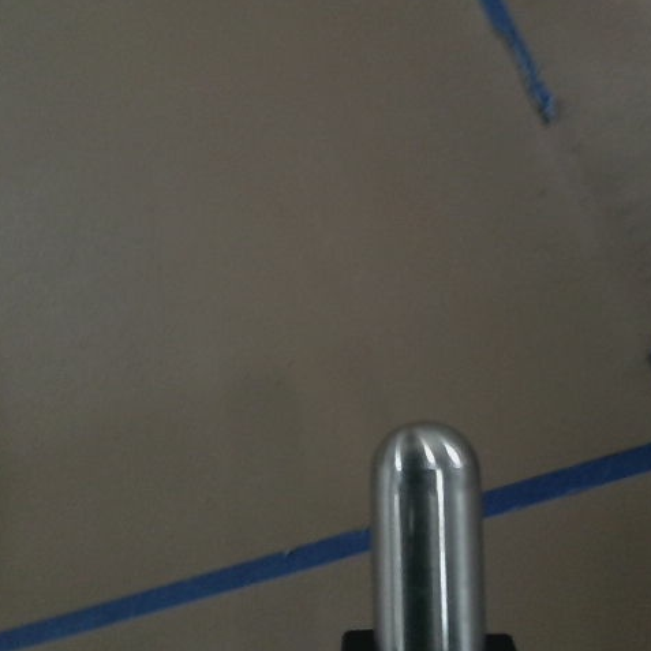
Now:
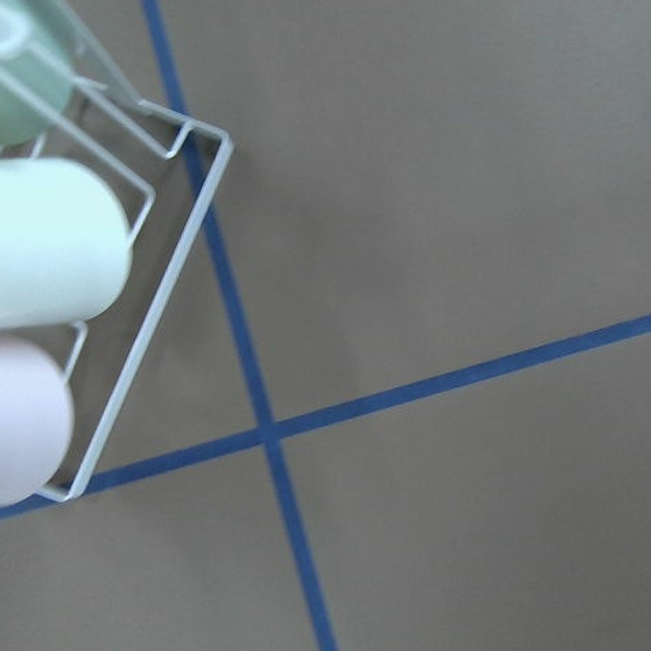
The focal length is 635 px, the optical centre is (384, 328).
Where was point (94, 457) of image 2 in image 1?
out of view
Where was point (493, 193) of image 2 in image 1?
[106, 386]
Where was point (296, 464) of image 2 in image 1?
out of view
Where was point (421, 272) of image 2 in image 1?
[17, 492]
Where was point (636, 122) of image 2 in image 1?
[283, 281]
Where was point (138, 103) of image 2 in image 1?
out of view
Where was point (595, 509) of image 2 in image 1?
out of view
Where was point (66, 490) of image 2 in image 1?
out of view
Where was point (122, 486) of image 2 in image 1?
out of view
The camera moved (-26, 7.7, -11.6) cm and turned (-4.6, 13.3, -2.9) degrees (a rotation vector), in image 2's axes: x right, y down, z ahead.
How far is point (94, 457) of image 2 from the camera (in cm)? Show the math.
Same point in image 1: out of view, so can't triangulate
Estimated depth ≈ 35.2 cm
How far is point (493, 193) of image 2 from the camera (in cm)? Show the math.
Same point in image 1: (106, 386)
Lens distortion: small
Corrected for the turn = (106, 386) rotated by (4.6, -13.3, 2.9) degrees = (-94, 319)
Shift in x = -94 - 493 = -587 px
Pixels from centre = -94 - 384 = -478 px
Depth = (focal length × move right - pixels from centre × move ahead) / shift = (635 × (-26) - (-478) × (-11.6)) / (-587) = (-16510 - 5544.8) / (-587) = -22054.8 / (-587) = 37.6 cm
